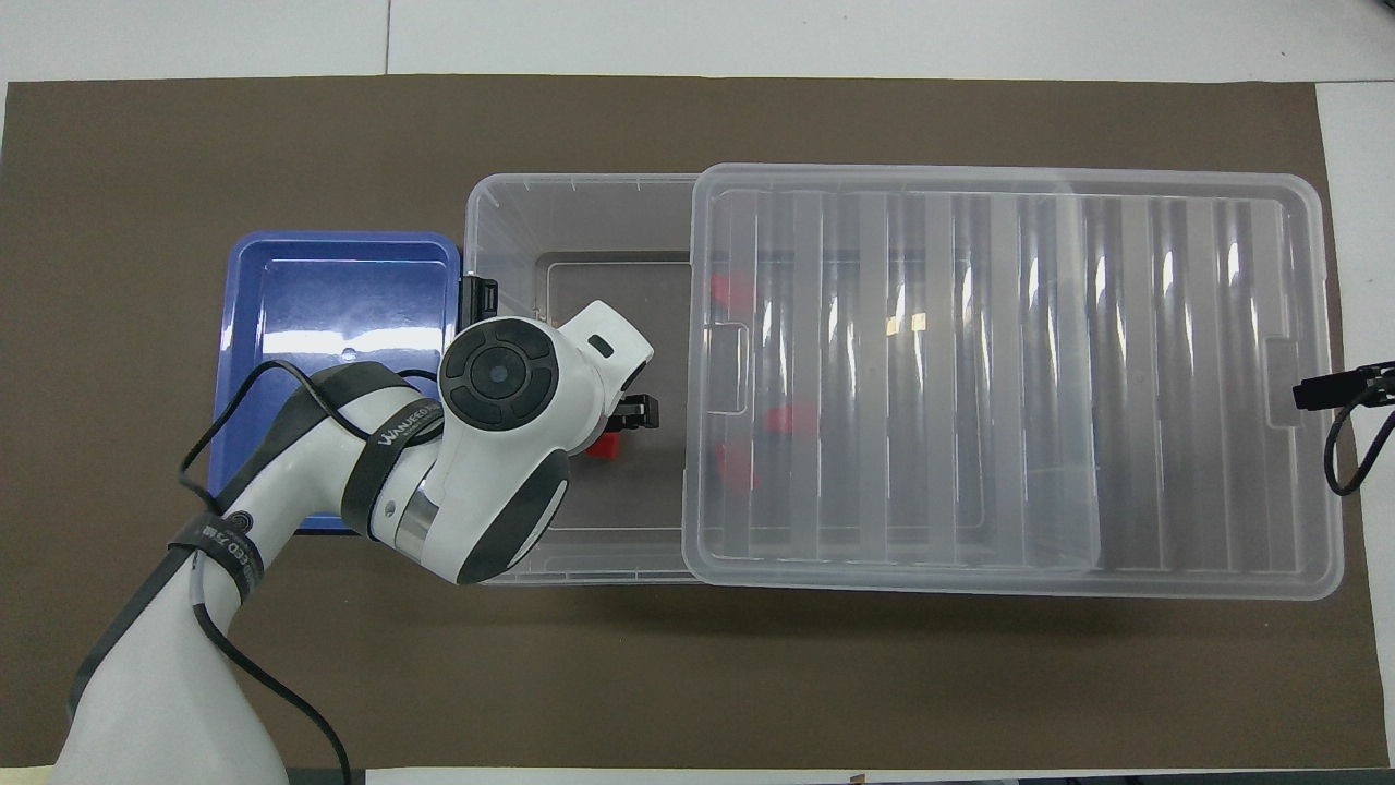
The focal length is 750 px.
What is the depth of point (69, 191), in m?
0.886
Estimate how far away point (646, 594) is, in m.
0.838
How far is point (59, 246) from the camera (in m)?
0.883
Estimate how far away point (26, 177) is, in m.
0.888
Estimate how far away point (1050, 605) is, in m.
0.831
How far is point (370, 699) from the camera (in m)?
0.813
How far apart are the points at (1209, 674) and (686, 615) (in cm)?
57.6
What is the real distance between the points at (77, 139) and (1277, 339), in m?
1.318
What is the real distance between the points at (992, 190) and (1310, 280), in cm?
29.5
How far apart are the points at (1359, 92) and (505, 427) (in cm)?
108.2
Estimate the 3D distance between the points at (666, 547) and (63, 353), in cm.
74.0
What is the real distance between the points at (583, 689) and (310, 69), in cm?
80.0
